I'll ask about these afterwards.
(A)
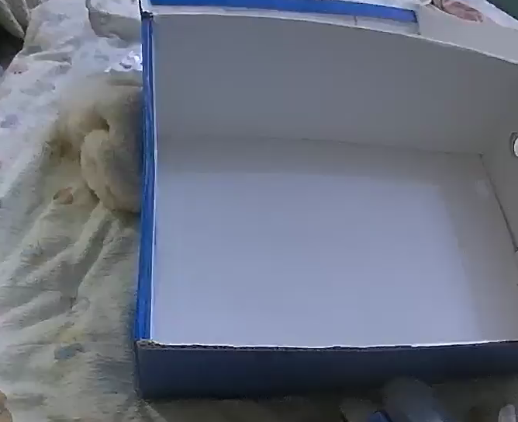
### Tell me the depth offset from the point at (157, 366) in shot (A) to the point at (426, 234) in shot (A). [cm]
18.1 centimetres

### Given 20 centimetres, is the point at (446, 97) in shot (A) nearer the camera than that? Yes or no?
No

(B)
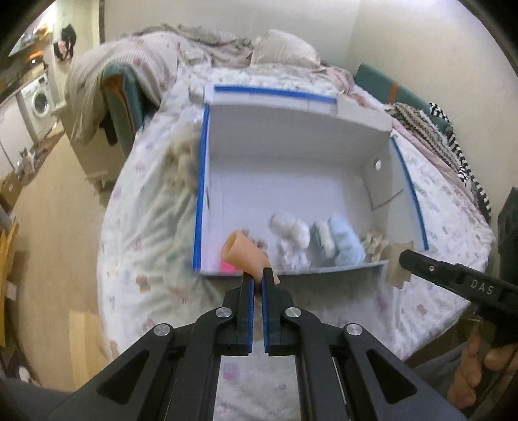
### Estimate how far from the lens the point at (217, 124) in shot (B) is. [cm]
28.0 centimetres

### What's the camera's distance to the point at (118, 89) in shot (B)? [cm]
32.7 centimetres

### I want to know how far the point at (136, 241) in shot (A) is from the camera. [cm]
36.1 centimetres

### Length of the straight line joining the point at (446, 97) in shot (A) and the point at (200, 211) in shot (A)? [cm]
23.6 centimetres

